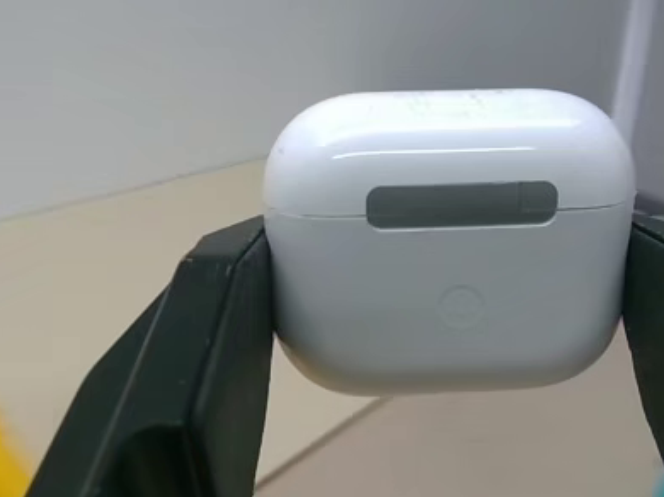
the small glossy white rounded case grip opening: 5 cm
lens-to-small glossy white rounded case distance: 9 cm
